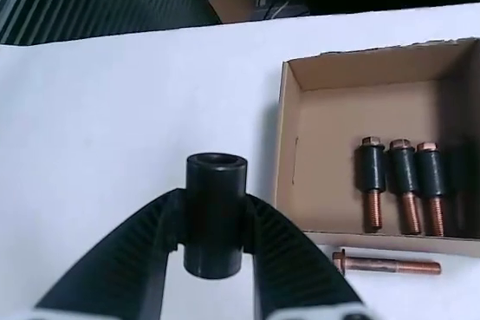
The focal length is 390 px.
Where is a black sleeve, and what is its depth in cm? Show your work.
Position in the image: (214, 227)
Endpoints: (214, 279), (218, 154)
Size in the image = sqrt((218 - 214)**2 + (279 - 154)**2) = 125 px
True size ~ 4.2 cm
Distance from the camera = focal length * true size / size in the image = 390 * 4.2 / 125 = 13.1 cm
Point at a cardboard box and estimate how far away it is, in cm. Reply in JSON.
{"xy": [325, 158], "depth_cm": 34.1}
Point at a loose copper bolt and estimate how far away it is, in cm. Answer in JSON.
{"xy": [387, 266], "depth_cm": 28.8}
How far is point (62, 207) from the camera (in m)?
0.452
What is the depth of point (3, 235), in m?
0.474
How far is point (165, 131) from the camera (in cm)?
43.0
